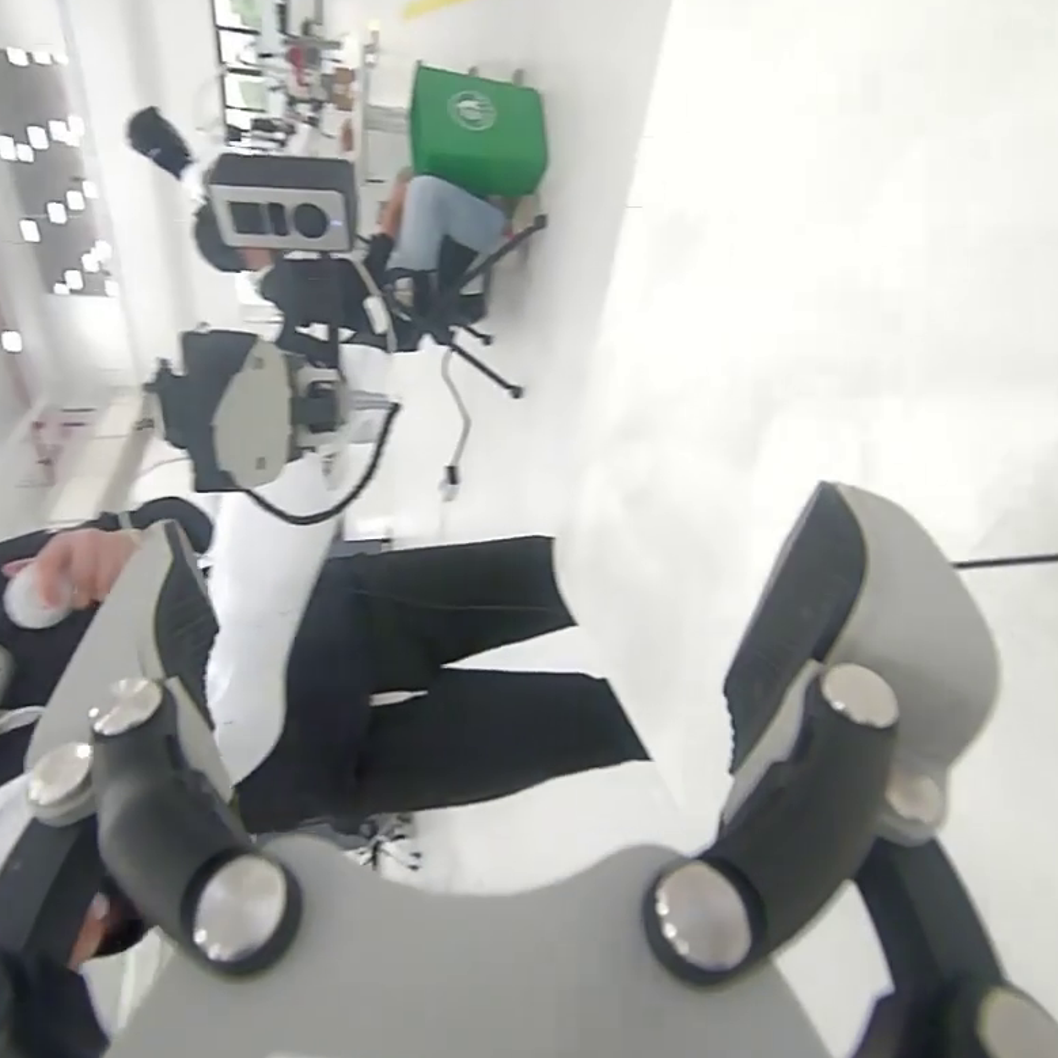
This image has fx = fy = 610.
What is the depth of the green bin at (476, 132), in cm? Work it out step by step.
True size ≈ 48.6 cm
Opposite edges: (409, 121), (546, 150)
Size in pixels = √((546 - 409)² + (150 - 121)²) = 140 px
Distance from the camera = focal length · true size / size in pixels = 610 · 48.6 / 140 = 211.8 cm
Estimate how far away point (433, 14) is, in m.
3.506
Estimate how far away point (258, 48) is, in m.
5.853
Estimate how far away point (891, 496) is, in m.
0.243
